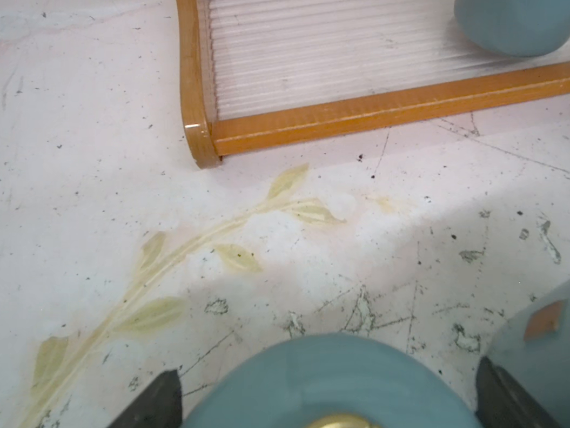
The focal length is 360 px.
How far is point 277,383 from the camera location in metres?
0.08

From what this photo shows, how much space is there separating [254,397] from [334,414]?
18mm

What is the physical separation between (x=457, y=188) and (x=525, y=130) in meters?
0.06

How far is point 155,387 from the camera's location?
0.306ft

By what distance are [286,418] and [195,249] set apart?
0.12 m

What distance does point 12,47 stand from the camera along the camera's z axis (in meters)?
0.27

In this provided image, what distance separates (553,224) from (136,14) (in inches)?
12.10

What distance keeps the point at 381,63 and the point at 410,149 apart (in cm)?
6.7

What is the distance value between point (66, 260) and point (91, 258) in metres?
0.01

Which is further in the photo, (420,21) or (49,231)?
(420,21)

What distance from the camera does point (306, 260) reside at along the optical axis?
0.18 meters

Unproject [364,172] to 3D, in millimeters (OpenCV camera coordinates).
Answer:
(45, -22, 198)

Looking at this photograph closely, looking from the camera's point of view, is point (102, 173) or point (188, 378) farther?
point (102, 173)

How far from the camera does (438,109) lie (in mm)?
185

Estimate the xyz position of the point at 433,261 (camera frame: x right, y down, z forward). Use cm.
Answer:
(7.3, 2.1, 17.1)

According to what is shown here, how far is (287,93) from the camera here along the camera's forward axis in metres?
0.23

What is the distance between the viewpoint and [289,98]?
0.22m

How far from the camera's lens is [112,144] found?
22.4 centimetres

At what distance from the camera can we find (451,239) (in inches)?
6.89

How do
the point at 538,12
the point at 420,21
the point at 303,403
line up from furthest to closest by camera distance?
the point at 420,21
the point at 538,12
the point at 303,403

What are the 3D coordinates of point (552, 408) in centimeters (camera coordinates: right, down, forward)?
(6.9, 4.6, 8.9)

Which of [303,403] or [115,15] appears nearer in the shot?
[303,403]

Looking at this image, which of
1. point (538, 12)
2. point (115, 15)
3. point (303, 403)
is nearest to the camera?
point (303, 403)
